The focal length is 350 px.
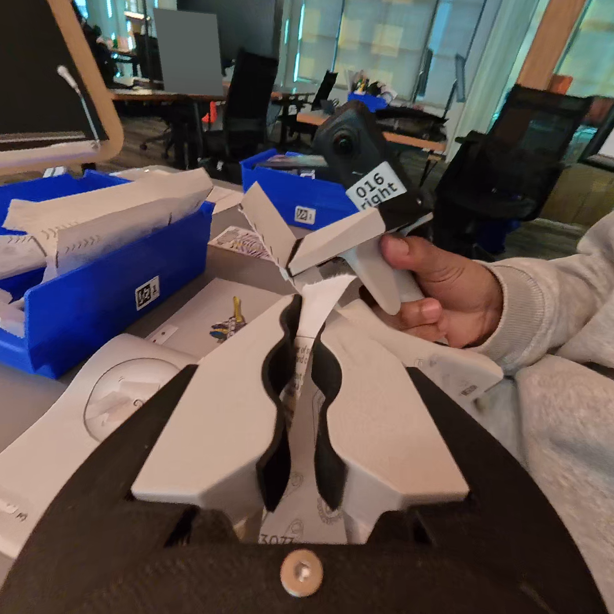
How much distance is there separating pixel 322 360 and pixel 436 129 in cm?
200.2

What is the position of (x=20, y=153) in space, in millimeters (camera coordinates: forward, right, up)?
(417, -324, 169)

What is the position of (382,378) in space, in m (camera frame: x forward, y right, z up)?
(0.090, 0.020, -0.019)

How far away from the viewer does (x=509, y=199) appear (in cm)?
220.4

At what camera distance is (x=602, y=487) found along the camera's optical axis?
0.691ft

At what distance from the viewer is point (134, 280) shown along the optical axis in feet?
1.27

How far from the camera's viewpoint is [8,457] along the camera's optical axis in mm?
256

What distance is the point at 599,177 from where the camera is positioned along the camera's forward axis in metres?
3.84

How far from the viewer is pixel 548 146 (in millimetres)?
2163

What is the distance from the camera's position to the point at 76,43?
0.50 m

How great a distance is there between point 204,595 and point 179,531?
0.044 feet

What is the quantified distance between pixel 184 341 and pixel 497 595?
0.39 m

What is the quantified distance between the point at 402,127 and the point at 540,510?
1.96 metres

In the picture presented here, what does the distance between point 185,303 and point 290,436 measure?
24.1 centimetres

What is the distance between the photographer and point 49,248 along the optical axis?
11.66 inches

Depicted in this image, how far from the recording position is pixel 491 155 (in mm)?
2322

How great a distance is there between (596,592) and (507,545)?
0.01m

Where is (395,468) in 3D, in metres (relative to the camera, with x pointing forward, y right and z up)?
(0.067, 0.017, -0.032)
